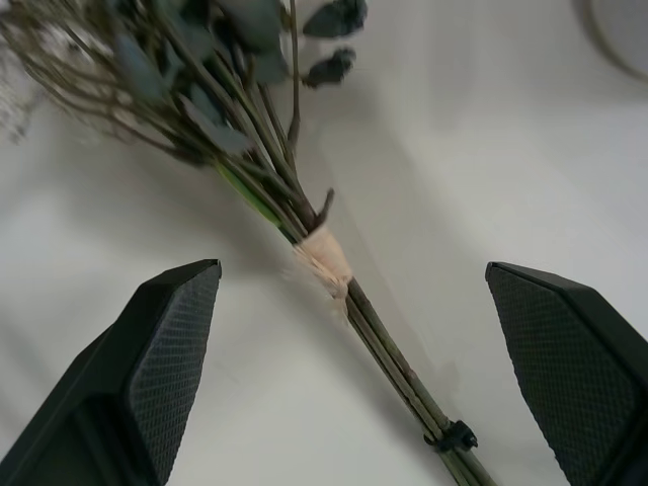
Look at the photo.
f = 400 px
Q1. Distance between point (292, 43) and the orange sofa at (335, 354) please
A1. No orange sofa in view, so I can't say.

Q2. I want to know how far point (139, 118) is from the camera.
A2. From where the picture was taken, point (139, 118) is about 14.6 centimeters away.

